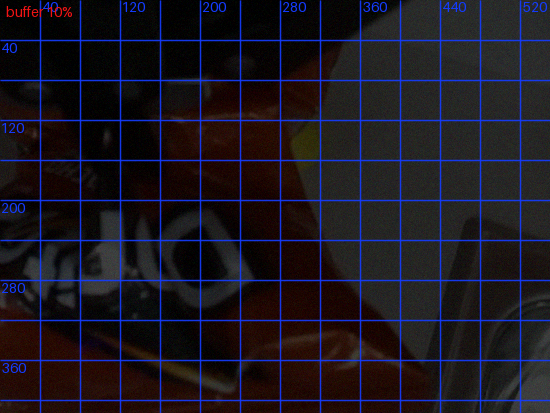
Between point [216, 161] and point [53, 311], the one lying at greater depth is point [216, 161].
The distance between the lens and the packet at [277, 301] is 0.14 metres.
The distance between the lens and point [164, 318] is 0.14 metres.
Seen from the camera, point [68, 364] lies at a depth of 0.14 metres.
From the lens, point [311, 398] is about 0.15 metres away.
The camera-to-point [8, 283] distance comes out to 0.14 metres.
